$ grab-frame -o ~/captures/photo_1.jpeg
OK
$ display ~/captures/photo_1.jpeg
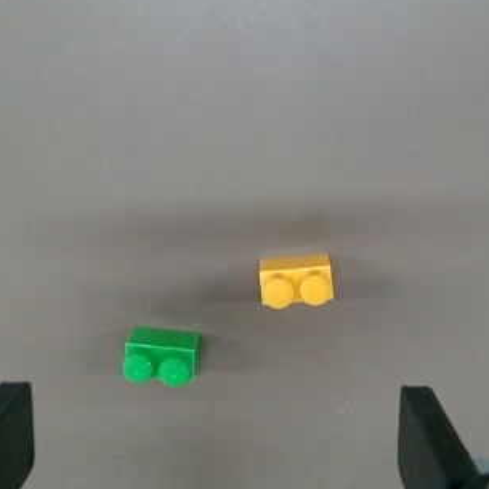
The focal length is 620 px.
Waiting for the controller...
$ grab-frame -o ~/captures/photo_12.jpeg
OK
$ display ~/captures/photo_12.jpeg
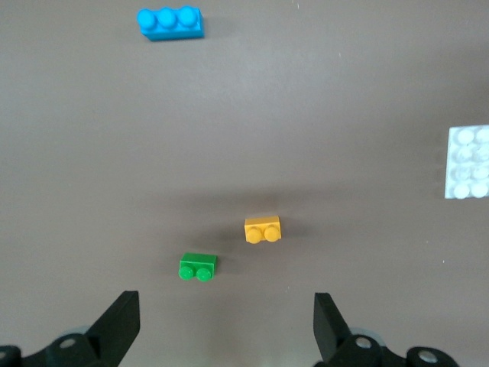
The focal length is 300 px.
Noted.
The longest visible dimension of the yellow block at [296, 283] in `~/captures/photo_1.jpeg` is six centimetres.
